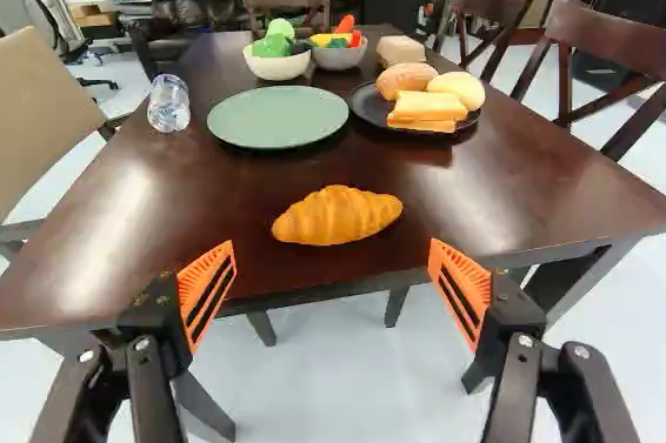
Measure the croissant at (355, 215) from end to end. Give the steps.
Real size ≈ 13.0 cm
Edges: (280, 215), (399, 215)
Apparent size = 399 - 280 = 119 px
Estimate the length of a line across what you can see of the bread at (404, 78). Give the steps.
Real size ≈ 12.5 cm
Edges: (377, 88), (434, 69)
Apparent size = √((434 - 377)² + (88 - 69)²) = 60 px
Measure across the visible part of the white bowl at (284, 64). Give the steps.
Real size ≈ 14.4 cm
Edges: (246, 61), (307, 66)
Apparent size = √((307 - 246)² + (66 - 61)²) = 61 px
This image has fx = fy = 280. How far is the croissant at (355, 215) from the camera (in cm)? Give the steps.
Depth = focal length · real size / apparent size = 280 · 13.0 / 119 = 30.6 cm
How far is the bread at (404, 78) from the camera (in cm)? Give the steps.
Depth = focal length · real size / apparent size = 280 · 12.5 / 60 = 58.3 cm
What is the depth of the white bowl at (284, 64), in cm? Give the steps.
Depth = focal length · real size / apparent size = 280 · 14.4 / 61 = 66.1 cm
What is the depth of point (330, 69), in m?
0.748
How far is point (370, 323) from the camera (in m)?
0.943
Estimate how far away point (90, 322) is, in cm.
24.1
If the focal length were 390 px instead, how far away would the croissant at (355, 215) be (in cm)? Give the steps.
Depth = focal length · real size / apparent size = 390 · 13.0 / 119 = 42.6 cm
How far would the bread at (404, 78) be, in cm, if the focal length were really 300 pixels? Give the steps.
Depth = focal length · real size / apparent size = 300 · 12.5 / 60 = 62.5 cm
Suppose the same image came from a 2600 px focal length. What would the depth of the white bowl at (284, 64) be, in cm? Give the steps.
Depth = focal length · real size / apparent size = 2600 · 14.4 / 61 = 613.8 cm
